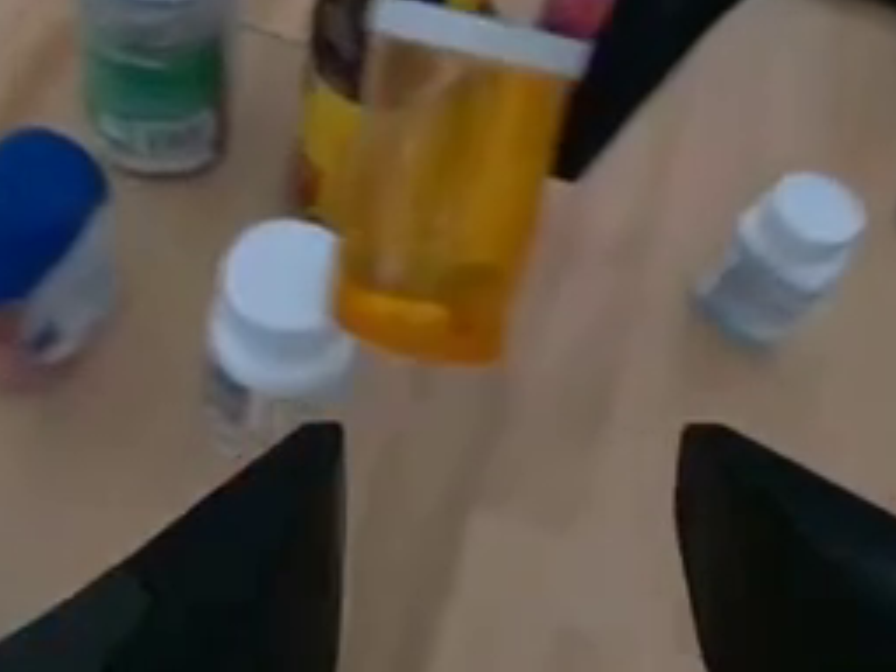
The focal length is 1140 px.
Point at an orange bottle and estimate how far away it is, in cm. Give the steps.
Pixel: (439, 173)
Edge pixels: (391, 350), (482, 15)
Span in pixels = √((482 - 391)² + (350 - 15)²) = 347 px
Actual span ≈ 6.9 cm
Distance = focal length · actual span / span in pixels = 1140 · 6.9 / 347 = 22.7 cm
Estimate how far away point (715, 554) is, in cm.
9.5
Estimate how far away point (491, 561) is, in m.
0.471
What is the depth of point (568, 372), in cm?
53.2
